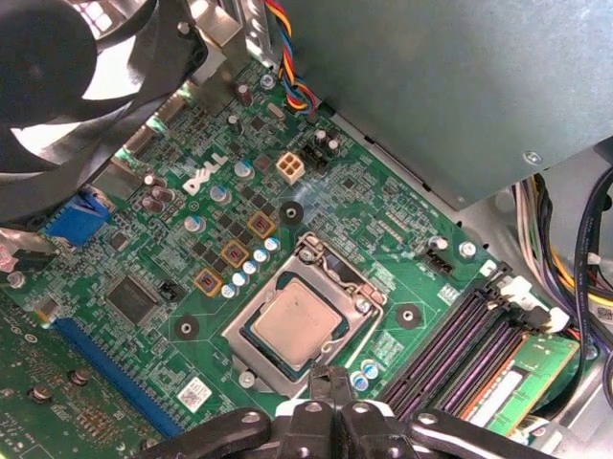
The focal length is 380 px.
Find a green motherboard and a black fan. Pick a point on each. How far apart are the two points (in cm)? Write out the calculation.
Green motherboard: pixel (360, 209), depth ≈ 19.1 cm
Black fan: pixel (50, 52), depth ≈ 9.6 cm
Difference across the image ≈ 9.9 cm
Depth difference = 19.1 − 9.6 = 9.5 cm
Distance = √(difference across the image² + depth difference²) = √(9.9² + 9.5²) = 13.7 cm
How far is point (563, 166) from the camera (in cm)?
20.4
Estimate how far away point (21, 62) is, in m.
0.09
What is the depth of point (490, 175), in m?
0.15
